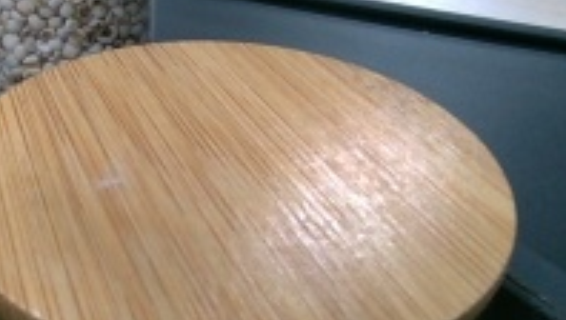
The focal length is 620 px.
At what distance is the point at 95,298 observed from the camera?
0.196ft

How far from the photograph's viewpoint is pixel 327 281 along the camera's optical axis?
0.07 meters

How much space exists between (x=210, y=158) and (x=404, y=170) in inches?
1.00

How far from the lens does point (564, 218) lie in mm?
264

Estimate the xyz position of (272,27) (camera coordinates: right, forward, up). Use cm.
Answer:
(-0.8, 38.7, 7.9)

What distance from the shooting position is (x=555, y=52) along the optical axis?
1.305 ft

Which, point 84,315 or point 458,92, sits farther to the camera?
point 458,92

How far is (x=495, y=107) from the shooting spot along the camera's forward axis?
1.093 ft

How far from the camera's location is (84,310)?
0.06 metres

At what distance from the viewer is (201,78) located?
101mm

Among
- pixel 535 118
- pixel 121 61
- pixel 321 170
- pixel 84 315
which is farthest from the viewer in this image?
pixel 535 118

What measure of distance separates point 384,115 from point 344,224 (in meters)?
0.03

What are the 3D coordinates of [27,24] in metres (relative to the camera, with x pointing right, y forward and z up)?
(-0.098, 0.229, 0.053)

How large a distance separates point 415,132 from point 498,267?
2.7 centimetres

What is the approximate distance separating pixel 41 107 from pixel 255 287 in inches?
1.76

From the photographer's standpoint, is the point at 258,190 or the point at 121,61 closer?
the point at 258,190

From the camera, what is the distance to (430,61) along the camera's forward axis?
1.212 feet

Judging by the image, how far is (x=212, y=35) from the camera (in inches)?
14.48

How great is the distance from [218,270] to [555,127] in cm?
29.2

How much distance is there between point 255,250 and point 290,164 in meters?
0.02

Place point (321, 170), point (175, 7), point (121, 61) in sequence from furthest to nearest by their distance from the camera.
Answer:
point (175, 7)
point (121, 61)
point (321, 170)

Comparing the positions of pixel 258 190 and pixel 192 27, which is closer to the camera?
pixel 258 190

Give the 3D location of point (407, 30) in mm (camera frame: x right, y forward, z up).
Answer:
(71, 403, 77)
